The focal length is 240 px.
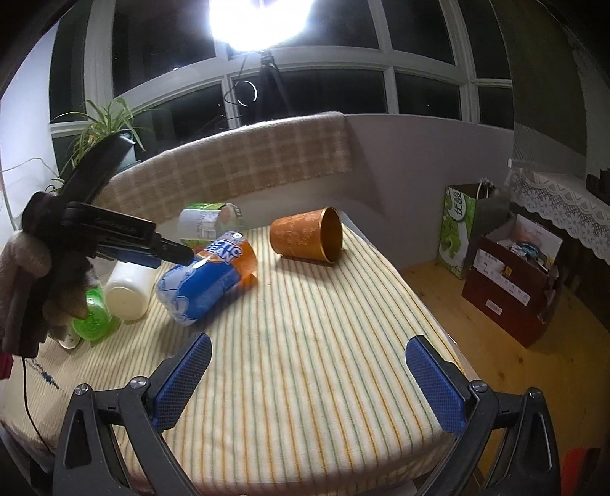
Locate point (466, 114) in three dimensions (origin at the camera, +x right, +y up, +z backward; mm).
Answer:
(1163, 1096, -1150)

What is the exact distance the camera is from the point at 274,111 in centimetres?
44.6

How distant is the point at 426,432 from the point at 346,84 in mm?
1398

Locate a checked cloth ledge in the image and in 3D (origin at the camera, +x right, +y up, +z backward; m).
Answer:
(236, 168), at (-0.132, 0.182, -0.404)

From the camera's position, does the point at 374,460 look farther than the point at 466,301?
No

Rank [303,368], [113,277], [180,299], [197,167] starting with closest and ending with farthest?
[303,368]
[180,299]
[113,277]
[197,167]

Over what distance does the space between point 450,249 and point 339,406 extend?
0.60 m

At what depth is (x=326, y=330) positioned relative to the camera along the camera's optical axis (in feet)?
0.73

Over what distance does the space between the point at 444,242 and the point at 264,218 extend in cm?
51.4

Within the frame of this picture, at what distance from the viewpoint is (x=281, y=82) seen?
1.335ft

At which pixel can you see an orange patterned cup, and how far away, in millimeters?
(307, 240), 288 millimeters

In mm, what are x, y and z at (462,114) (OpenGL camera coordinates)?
(1141, 1100, -1168)

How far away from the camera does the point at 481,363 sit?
366 millimetres

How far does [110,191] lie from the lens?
0.34m

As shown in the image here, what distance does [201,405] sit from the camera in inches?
6.46

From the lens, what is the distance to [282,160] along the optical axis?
417 mm

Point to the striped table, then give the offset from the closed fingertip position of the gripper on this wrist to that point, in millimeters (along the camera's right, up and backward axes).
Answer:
(305,343), offset (-2, -38, -83)

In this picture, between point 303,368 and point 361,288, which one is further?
point 361,288

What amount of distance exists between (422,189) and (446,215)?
115 mm

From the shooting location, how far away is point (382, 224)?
0.56 meters
